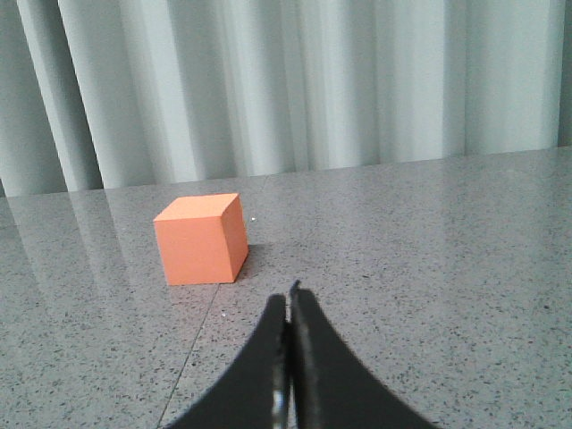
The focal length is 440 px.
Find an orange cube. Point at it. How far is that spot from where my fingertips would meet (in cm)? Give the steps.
Where the fingertips would meet: at (294, 324), depth ≈ 11.7 cm
Orange cube: at (201, 231), depth ≈ 36.8 cm
Ahead = object depth - fingertip depth = 36.8 - 11.7 = 25.1 cm
Right of the fingertips ≈ -7.1 cm
Down from the fingertips ≈ -0.9 cm
Total distance = √(ahead² + right² + down²) = √(25.1² + (-7.1)² + (-0.9)²) = 26.1 cm
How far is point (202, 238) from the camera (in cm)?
37.0
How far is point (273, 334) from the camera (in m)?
0.090
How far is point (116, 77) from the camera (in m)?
0.710
